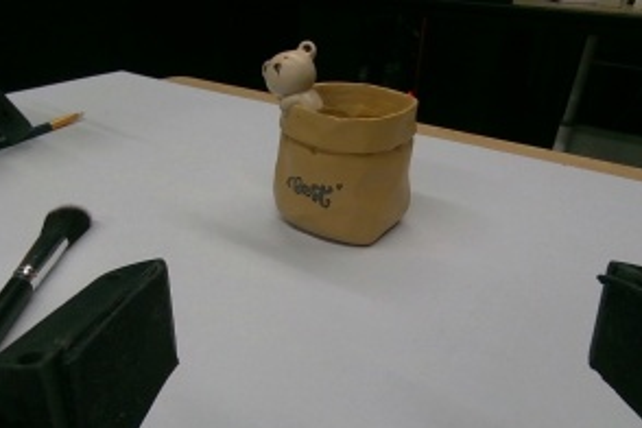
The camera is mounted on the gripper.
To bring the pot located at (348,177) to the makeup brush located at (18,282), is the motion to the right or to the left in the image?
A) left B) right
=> A) left
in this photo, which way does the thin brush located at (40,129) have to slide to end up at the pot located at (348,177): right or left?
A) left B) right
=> B) right
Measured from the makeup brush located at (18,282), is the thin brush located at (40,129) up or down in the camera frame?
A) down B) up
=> B) up
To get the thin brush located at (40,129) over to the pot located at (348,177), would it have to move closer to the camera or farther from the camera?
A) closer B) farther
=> A) closer
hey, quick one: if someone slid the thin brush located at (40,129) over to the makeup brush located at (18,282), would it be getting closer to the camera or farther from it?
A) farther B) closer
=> B) closer
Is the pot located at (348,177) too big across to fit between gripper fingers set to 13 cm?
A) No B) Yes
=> A) No
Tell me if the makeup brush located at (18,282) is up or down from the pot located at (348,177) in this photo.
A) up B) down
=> B) down
